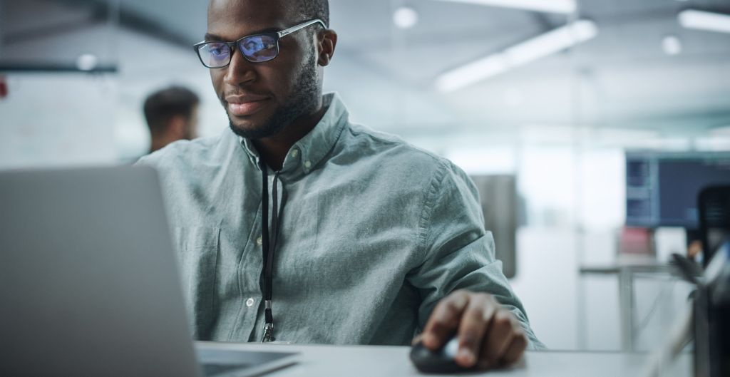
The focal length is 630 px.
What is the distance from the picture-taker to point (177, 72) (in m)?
3.83

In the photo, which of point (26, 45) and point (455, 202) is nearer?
point (455, 202)

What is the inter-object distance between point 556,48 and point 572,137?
0.51 meters

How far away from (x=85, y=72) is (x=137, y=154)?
579 millimetres

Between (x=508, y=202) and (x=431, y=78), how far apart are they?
1.61 metres

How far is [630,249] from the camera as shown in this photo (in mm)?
3490

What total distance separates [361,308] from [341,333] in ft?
0.19

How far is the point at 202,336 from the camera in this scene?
1230 millimetres

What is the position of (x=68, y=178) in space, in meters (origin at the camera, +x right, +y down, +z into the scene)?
(-0.23, -0.01, 0.49)

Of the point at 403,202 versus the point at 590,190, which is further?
the point at 590,190

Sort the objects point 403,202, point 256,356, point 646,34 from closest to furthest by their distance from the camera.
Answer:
point 256,356 < point 403,202 < point 646,34

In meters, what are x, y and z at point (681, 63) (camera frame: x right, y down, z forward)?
(1.74, -0.69, 3.49)

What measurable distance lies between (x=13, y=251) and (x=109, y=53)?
12.4 feet

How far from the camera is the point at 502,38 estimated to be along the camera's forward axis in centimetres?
360

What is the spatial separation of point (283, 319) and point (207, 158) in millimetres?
444

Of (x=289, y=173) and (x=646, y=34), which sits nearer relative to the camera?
(x=289, y=173)

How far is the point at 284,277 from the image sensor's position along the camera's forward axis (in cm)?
119

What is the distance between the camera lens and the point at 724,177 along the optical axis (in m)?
3.14

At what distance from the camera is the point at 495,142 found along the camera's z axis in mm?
3703

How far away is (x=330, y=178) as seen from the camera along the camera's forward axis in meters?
1.28

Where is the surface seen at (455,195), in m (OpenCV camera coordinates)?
(0.18, 0.01, 1.26)

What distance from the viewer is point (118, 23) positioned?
155 inches

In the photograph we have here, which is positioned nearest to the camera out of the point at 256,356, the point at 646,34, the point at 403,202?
the point at 256,356
